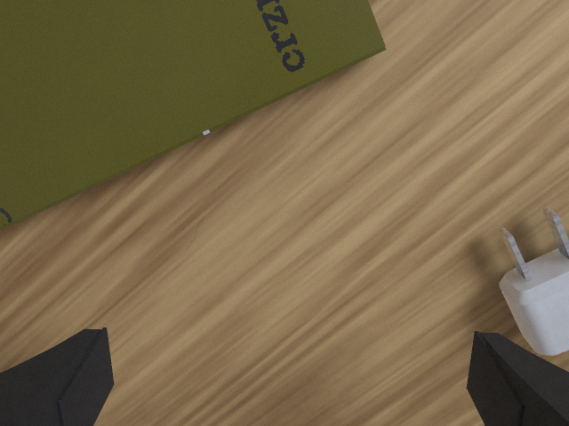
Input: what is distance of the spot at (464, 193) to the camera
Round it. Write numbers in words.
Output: fifteen centimetres
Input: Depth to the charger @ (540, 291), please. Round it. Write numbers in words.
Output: fourteen centimetres
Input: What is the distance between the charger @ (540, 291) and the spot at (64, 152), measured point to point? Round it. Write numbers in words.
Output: thirteen centimetres
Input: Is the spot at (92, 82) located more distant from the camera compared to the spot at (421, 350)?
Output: no
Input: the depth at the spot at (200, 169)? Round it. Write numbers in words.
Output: fifteen centimetres
